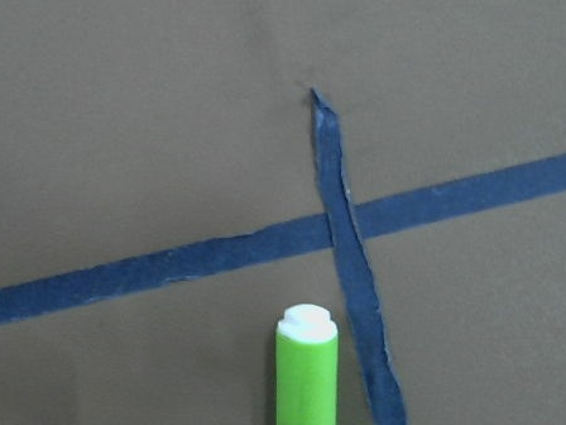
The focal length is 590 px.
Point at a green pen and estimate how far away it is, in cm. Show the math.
Pixel: (305, 332)
Edge pixels: (277, 374), (336, 374)
Span in pixels = 336 - 277 = 59 px
Physical span ~ 1.6 cm
Distance from the camera = focal length * physical span / span in pixels = 590 * 1.6 / 59 = 16.0 cm
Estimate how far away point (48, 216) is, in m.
0.165
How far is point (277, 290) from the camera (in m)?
0.164
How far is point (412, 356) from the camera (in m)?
0.164
